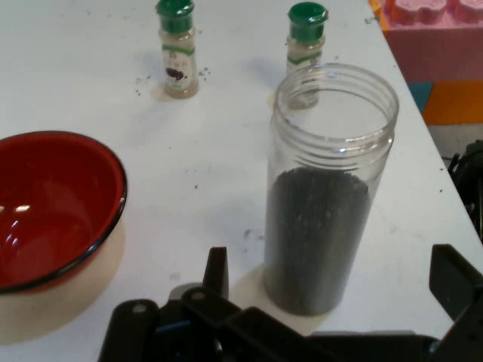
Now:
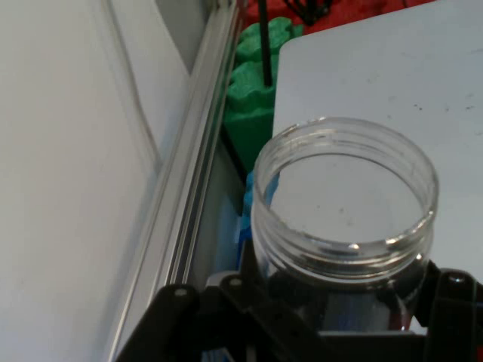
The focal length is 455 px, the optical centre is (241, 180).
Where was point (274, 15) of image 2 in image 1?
out of view
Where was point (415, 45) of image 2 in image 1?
out of view
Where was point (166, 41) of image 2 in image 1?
out of view
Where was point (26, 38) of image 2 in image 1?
out of view
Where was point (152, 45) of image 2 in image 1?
out of view
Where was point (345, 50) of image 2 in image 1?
out of view
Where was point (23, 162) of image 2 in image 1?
out of view
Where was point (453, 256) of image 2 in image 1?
[47, 119]
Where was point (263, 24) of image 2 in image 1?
out of view
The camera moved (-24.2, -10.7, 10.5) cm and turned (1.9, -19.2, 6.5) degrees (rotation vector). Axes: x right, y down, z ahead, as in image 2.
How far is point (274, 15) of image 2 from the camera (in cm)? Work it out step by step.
In image 1: out of view, so can't triangulate
Estimated depth ≈ 104.2 cm
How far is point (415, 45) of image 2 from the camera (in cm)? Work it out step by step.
In image 1: out of view, so can't triangulate
Estimated depth ≈ 68.7 cm
